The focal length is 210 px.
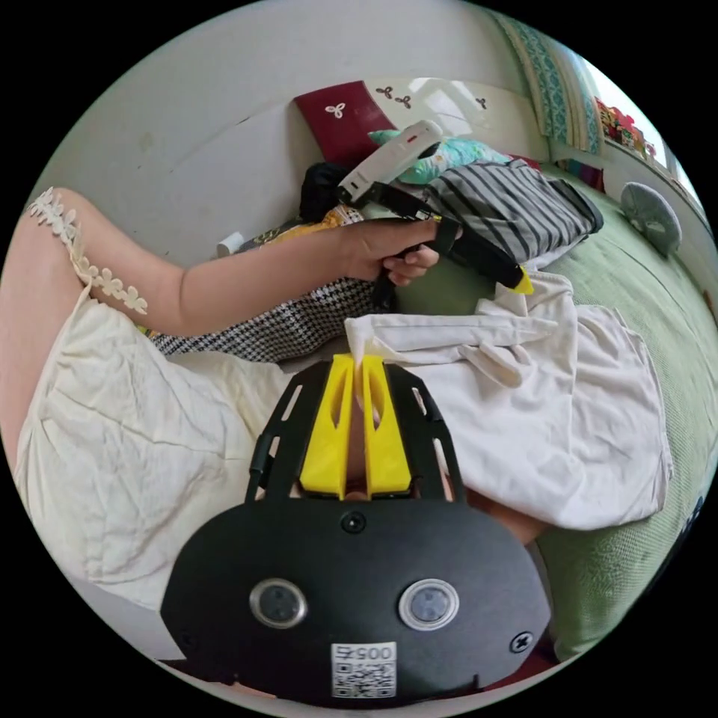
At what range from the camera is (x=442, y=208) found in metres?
0.292

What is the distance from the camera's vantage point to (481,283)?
0.325 metres
